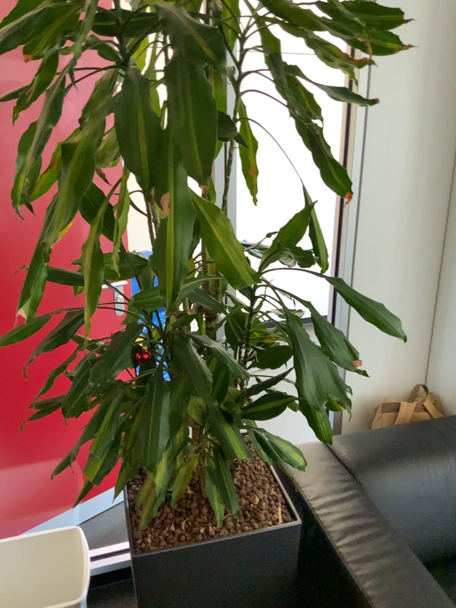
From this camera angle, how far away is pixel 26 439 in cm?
197

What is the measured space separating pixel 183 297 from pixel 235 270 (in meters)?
0.14

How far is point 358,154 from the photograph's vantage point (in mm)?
1682

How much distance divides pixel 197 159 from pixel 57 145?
10.6 inches

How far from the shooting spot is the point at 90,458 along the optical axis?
3.31 feet

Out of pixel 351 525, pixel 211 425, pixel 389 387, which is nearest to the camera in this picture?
pixel 211 425

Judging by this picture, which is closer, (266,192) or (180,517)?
(180,517)

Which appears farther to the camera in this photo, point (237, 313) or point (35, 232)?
point (35, 232)

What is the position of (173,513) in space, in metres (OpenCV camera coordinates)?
(-0.12, 0.50, 1.16)

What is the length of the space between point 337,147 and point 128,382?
1.18 meters

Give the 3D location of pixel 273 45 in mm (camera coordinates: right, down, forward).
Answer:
(96, -528, 1055)

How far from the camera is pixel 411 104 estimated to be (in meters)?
1.67

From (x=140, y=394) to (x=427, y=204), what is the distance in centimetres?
129

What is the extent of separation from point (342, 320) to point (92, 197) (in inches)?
51.4

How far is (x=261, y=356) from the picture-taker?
1222 millimetres

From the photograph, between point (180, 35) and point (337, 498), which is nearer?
point (180, 35)

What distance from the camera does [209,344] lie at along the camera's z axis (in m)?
1.03

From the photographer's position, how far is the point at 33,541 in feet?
5.62

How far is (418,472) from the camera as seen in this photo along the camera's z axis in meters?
1.52

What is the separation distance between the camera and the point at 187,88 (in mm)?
646

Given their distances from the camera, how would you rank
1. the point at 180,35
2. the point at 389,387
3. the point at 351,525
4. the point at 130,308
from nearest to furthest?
the point at 180,35 → the point at 130,308 → the point at 351,525 → the point at 389,387

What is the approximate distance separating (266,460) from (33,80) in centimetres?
86

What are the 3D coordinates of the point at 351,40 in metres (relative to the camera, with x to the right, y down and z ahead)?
(0.20, -0.41, 0.80)
